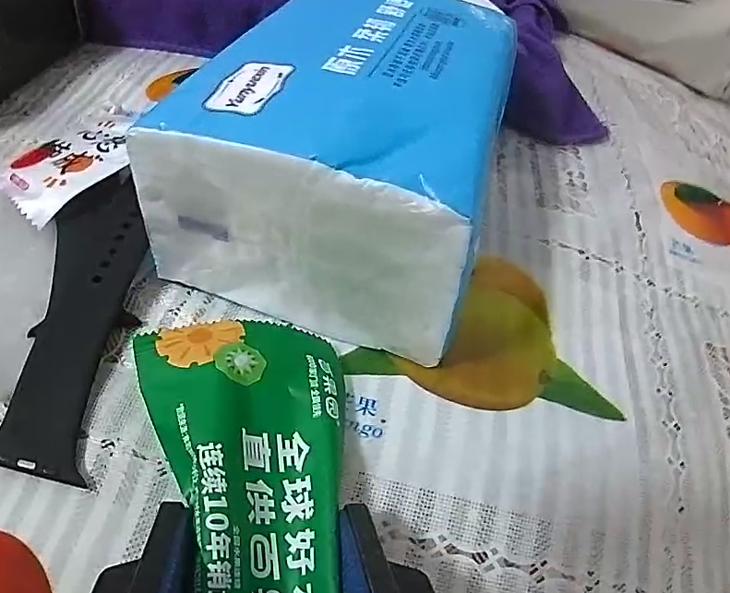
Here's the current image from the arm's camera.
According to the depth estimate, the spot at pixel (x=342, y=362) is 6 inches from the camera.
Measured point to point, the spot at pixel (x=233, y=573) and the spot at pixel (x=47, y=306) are 4 inches apart.
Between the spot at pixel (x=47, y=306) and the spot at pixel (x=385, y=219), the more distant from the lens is the spot at pixel (x=47, y=306).
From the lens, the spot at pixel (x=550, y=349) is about 7 inches away.
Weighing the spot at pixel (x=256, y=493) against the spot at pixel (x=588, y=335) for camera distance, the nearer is the spot at pixel (x=256, y=493).
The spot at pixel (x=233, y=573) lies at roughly 4 inches from the camera.
